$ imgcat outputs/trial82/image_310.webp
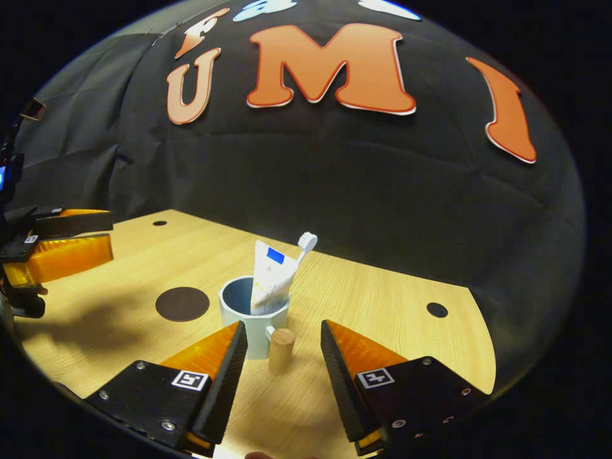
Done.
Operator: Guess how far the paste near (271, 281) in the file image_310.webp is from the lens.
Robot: around 16.7 cm
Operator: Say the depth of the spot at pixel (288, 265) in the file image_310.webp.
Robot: around 16.3 cm
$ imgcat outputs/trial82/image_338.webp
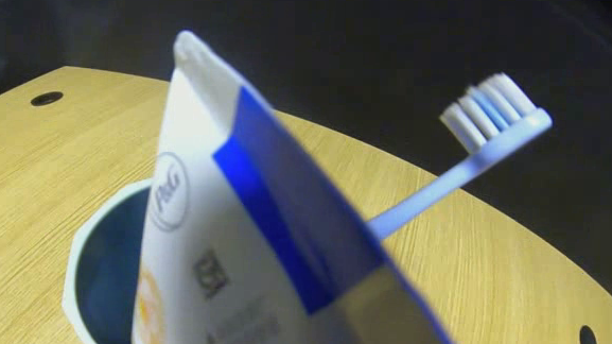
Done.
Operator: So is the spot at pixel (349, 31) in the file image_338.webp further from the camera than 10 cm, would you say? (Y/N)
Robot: Y
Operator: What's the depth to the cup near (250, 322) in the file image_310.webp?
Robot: around 17.5 cm
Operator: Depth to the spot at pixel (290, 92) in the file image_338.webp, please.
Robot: around 44.8 cm
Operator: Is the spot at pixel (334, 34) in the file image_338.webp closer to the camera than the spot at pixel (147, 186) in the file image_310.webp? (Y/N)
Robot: Y
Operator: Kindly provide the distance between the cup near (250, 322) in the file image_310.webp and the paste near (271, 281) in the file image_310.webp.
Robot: around 5.8 cm
